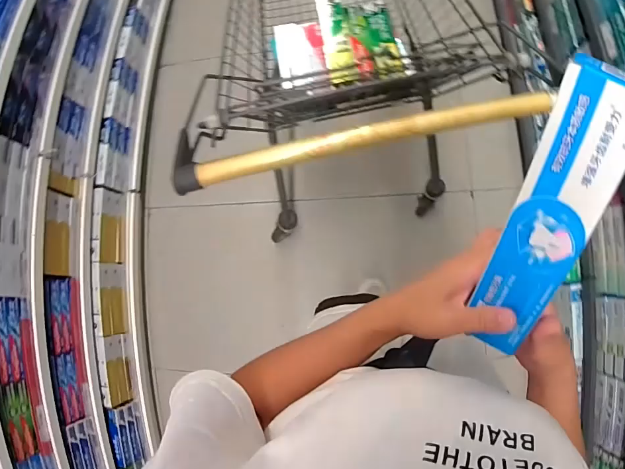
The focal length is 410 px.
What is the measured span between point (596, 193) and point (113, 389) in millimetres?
1373

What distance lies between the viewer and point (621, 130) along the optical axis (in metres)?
0.159

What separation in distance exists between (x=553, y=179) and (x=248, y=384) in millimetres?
311

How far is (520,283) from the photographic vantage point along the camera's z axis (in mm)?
252

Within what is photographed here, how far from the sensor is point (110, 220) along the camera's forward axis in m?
1.262

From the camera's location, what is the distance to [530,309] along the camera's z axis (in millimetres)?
257

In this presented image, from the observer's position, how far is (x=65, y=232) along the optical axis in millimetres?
1051

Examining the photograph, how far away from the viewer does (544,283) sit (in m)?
0.238

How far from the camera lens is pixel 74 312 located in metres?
1.076

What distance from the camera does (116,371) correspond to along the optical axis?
3.904ft

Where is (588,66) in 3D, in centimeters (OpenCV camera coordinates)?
(13.8, -8.4, 15.8)

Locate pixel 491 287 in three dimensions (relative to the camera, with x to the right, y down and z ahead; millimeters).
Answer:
(126, 41, 270)

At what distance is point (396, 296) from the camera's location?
33.8cm

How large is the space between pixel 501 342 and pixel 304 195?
114.1 cm

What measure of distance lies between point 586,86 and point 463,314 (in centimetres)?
18.7

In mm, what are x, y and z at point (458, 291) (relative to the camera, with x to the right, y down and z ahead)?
(113, 47, 303)

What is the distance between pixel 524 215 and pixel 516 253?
3.0cm
